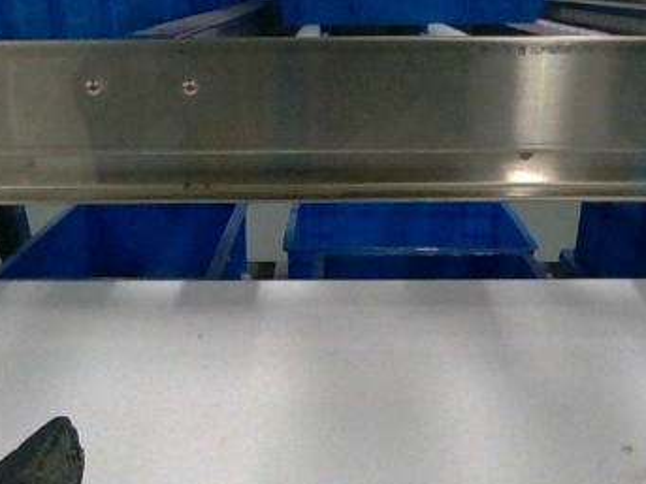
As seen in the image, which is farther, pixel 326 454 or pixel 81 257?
pixel 81 257

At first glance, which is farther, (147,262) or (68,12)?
(147,262)

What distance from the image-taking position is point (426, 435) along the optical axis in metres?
0.408

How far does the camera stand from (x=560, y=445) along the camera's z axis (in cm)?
39.8

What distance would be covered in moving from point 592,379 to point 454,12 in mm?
614

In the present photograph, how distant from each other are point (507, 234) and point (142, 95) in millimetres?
1099

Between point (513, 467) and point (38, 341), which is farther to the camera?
point (38, 341)

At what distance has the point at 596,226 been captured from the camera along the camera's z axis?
104.9 cm

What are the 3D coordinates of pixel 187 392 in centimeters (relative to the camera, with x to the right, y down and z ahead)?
(-7.9, 8.8, 44.2)

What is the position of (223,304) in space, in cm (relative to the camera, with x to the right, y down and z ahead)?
(-6.8, 4.3, 52.5)

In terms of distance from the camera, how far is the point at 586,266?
108.9cm

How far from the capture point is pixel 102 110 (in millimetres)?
455

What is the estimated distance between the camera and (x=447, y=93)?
451 millimetres

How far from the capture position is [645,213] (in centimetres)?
88.9

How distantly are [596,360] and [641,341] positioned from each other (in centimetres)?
4.0

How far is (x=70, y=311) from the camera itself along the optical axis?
0.521 m

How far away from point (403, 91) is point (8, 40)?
0.235 meters

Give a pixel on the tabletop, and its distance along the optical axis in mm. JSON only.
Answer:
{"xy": [375, 370], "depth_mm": 458}
